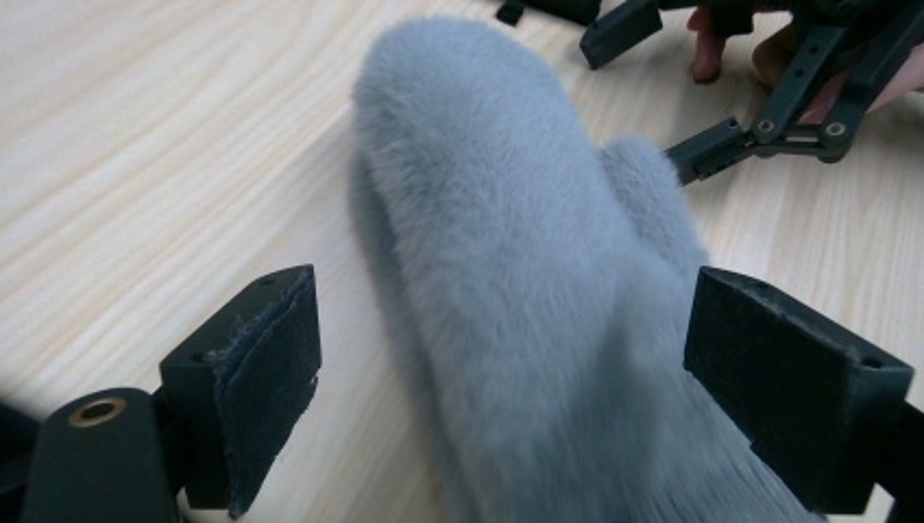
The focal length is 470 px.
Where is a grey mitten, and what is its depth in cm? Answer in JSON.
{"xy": [537, 256], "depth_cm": 14.1}
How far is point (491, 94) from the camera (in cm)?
16.7
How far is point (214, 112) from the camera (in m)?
0.209
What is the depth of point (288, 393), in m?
0.075
